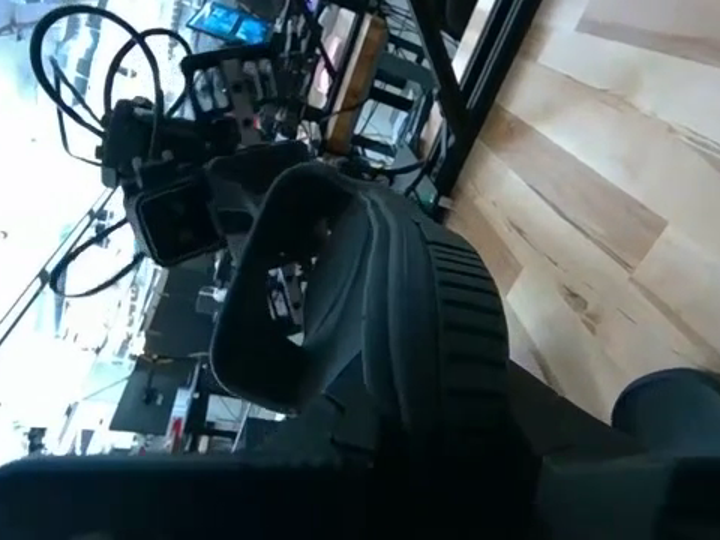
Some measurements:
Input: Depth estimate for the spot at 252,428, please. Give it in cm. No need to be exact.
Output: 361
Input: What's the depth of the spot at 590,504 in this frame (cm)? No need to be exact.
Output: 4
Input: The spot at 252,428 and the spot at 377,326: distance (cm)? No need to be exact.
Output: 379
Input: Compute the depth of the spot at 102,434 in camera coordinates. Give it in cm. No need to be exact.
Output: 389
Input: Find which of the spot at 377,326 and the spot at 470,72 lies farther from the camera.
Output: spot at 470,72
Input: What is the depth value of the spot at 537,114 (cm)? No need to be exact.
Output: 46
